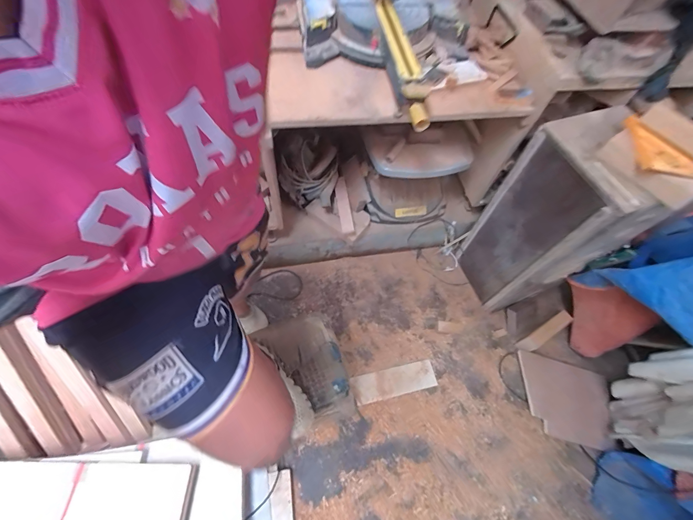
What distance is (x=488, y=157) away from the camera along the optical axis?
119.2cm

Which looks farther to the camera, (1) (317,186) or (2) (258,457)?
(1) (317,186)

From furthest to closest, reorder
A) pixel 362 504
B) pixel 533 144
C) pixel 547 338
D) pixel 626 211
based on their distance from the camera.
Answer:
1. pixel 547 338
2. pixel 362 504
3. pixel 533 144
4. pixel 626 211

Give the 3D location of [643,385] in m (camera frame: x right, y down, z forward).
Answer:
(0.925, 0.390, 0.977)

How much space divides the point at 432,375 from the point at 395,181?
81.9 cm

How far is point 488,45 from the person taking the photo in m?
1.018

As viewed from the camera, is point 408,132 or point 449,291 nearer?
point 408,132

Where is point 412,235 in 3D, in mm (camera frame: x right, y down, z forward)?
(314, -119, 1494)

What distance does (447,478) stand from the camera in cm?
112.0

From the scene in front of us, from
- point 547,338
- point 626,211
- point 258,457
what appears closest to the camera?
point 258,457

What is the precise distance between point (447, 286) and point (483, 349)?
316 millimetres

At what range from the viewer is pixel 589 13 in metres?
0.827

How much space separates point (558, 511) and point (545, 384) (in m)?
0.413

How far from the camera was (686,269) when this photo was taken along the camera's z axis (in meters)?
0.850

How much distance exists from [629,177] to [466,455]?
1.036m

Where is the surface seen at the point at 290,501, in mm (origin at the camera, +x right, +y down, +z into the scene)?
(-189, 814, 1058)

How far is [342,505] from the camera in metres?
1.074

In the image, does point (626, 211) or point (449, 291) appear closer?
point (626, 211)

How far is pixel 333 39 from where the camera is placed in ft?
3.203

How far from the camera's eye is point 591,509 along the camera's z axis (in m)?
1.090

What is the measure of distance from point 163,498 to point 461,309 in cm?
133.3

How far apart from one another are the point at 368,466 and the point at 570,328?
39.33 inches

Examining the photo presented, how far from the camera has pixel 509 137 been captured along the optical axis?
3.475 ft
